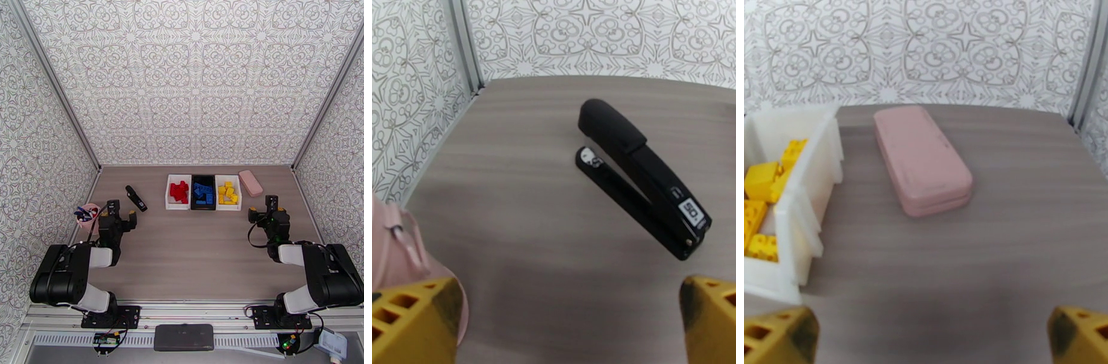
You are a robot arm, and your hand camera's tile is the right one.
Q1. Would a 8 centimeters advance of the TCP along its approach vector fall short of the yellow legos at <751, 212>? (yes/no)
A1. yes

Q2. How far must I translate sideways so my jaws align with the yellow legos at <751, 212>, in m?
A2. 0.185 meters to the left

